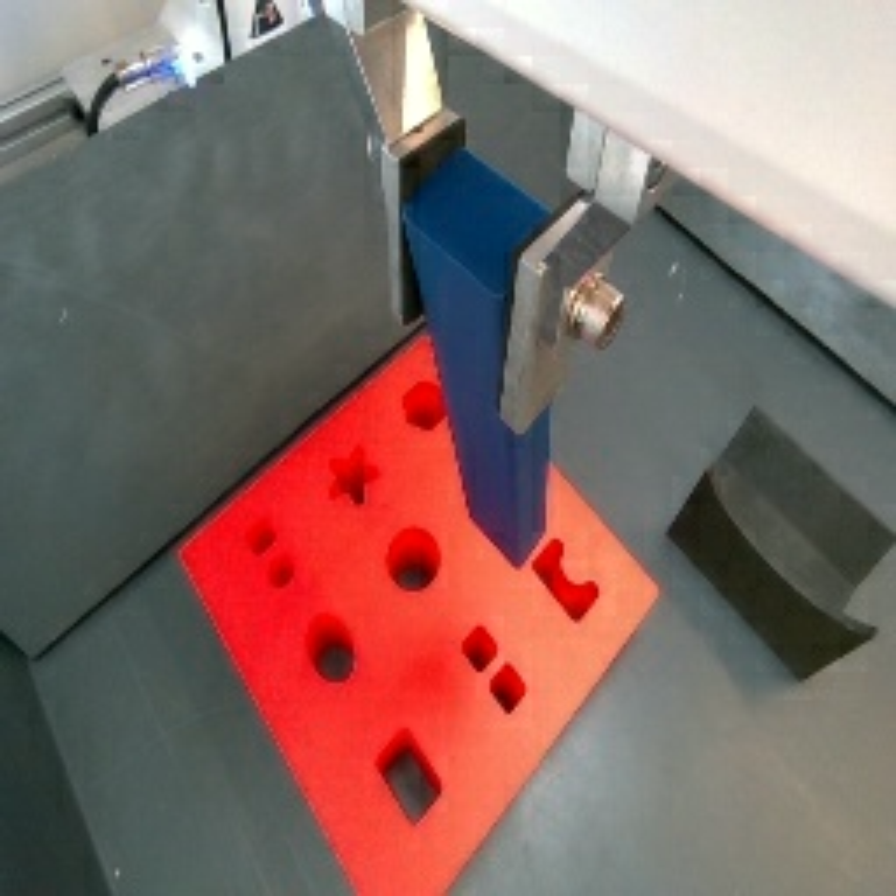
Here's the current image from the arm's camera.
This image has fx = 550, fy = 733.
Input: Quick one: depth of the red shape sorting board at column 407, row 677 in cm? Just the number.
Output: 33.2
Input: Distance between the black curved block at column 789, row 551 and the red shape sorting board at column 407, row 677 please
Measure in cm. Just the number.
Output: 30.3
